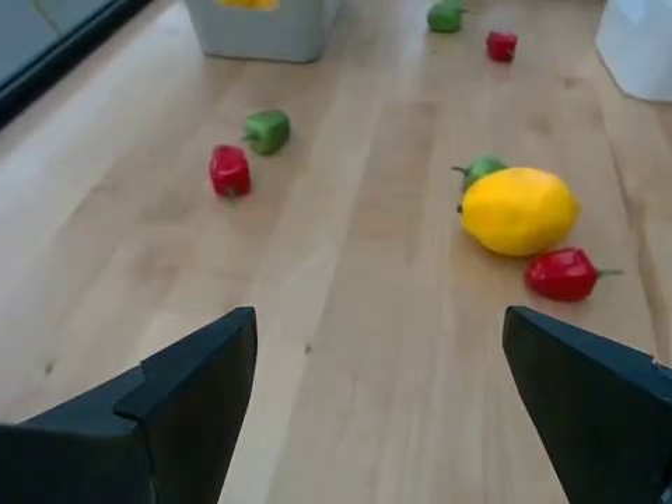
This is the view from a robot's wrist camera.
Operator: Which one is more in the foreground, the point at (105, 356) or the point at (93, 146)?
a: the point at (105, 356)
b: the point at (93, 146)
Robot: a
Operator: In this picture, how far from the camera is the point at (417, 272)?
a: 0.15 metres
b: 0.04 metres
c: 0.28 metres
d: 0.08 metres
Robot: c
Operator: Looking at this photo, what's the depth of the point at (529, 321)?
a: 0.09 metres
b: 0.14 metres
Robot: a
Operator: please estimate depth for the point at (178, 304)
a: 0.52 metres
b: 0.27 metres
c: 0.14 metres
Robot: b
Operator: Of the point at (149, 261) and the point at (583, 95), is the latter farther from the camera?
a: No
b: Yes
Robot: b
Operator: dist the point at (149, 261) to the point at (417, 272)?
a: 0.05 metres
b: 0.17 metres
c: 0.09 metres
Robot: b
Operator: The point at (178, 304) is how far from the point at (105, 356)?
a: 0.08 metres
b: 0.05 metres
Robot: b
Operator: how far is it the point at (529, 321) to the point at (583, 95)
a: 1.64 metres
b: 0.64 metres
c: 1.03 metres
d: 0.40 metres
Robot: d
